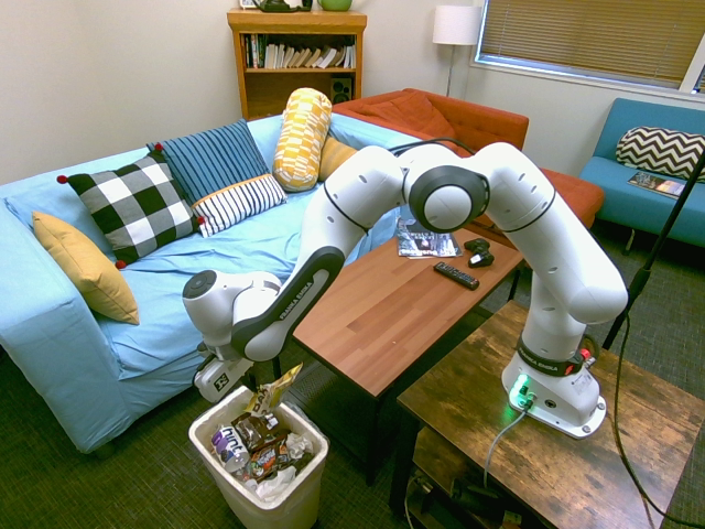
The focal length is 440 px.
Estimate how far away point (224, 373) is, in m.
0.882
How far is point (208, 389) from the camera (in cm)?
85.6
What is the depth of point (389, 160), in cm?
68.8
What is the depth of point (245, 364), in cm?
92.4
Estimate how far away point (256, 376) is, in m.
0.978
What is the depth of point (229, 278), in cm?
79.8
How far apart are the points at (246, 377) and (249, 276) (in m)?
0.262
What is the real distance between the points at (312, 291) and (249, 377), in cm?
34.8
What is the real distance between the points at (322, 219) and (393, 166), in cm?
14.2
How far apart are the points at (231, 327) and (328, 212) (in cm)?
30.2
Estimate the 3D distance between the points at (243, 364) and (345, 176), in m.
0.468
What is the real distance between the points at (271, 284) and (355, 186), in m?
0.256
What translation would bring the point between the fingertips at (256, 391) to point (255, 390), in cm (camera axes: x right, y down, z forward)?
0.2, -0.9, -2.1
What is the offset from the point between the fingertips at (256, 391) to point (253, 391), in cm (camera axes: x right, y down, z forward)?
0.0, -0.7, -2.3
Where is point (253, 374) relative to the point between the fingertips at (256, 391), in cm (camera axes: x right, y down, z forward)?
0.4, -5.1, -4.1
